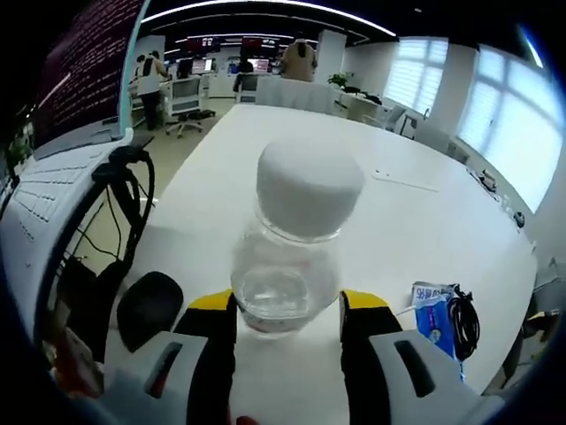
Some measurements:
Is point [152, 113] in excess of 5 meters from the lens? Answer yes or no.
No
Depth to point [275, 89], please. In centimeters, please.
86.0 centimeters
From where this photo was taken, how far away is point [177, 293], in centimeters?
15.3 centimeters
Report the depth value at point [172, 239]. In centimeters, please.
21.6 centimeters
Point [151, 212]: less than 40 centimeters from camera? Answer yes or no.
Yes
